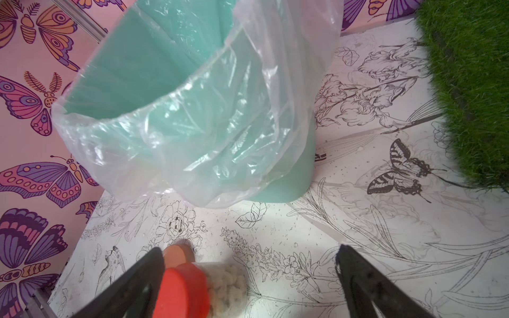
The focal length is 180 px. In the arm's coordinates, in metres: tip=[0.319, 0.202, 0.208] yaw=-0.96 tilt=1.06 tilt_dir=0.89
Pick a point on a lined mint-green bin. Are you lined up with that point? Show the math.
Lined mint-green bin: at (184, 110)
Where the gripper would land if lowered straight down: (314, 265)
Error right in the picture ~ -0.009 m
Error up in the picture ~ 0.055 m
Picture right, in the arm's axes = (cos(yaw), sin(yaw)) = (cos(-0.96), sin(-0.96)) = (0.574, -0.819)
Picture up, in the arm's axes = (-sin(yaw), cos(yaw)) = (0.819, 0.574)
Move = error right * picture right + error up * picture up = -0.009 * (0.574, -0.819) + 0.055 * (0.819, 0.574) = (0.040, 0.039) m
Target = tip + move = (0.319, 0.202) + (0.040, 0.039) = (0.359, 0.241) m
Distance to move = sqrt(0.040**2 + 0.039**2) = 0.056 m
Lined up (within 0.02 m)? 0.056 >= 0.02, so no
